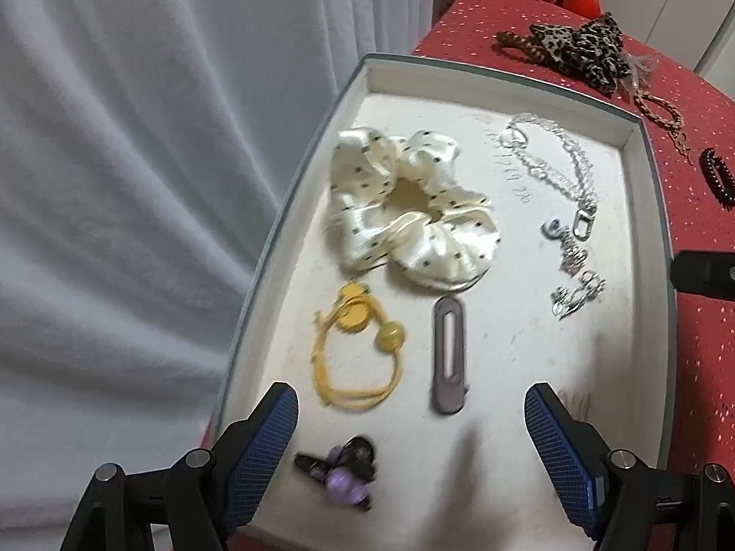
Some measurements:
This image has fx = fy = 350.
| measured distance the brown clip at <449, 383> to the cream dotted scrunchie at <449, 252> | 2.4 inches |
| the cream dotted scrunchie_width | 3.2 inches |
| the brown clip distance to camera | 6.3 inches |
